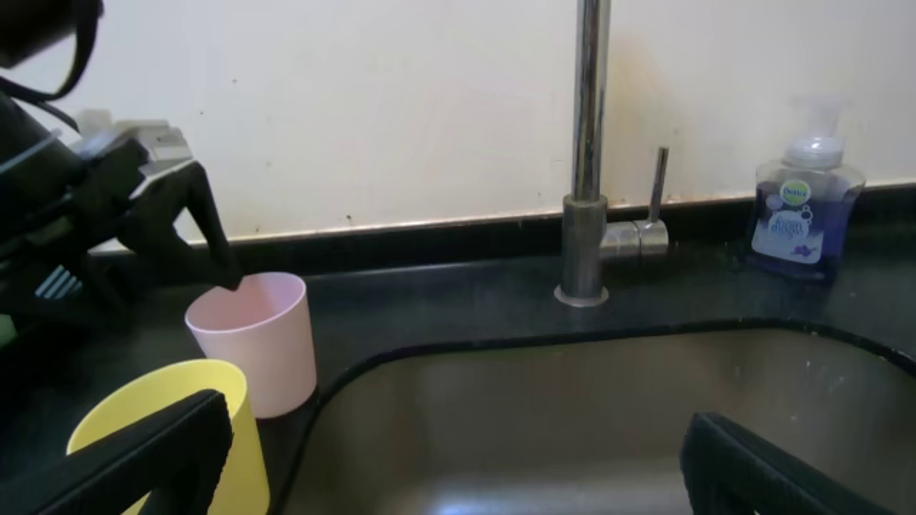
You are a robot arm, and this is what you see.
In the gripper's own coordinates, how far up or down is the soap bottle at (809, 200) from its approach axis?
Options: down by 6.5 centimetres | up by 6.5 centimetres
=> down by 6.5 centimetres
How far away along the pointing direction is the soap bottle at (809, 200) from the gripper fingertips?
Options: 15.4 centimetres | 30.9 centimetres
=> 30.9 centimetres
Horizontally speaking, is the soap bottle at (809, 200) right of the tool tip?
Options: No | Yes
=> Yes
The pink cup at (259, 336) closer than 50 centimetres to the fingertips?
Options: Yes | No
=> Yes
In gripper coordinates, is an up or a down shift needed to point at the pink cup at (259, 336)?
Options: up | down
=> down
